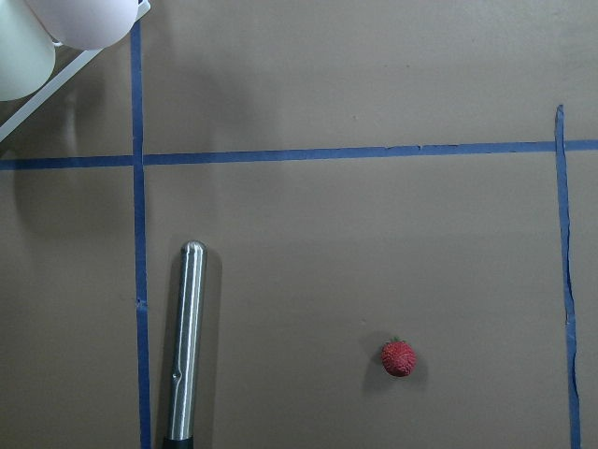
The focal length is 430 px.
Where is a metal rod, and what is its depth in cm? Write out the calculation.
Position in the image: (183, 378)
Endpoints: (176, 340), (198, 342)
Size in the image = √((198 − 176)² + (342 − 340)²) = 22 px
Actual size ≈ 1.9 cm
Distance from the camera = focal length × actual size ÷ size in the image = 430 × 1.9 ÷ 22 = 37.1 cm
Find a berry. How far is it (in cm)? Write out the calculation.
Position in the image: (399, 359)
Endpoints: (384, 366), (412, 350)
Size in the image = √((412 − 384)² + (366 − 350)²) = 32 px
Actual size ≈ 2.9 cm
Distance from the camera = focal length × actual size ÷ size in the image = 430 × 2.9 ÷ 32 = 39.0 cm
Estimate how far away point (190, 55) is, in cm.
41.1
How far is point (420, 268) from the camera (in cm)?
40.6
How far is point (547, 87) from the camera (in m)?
0.41
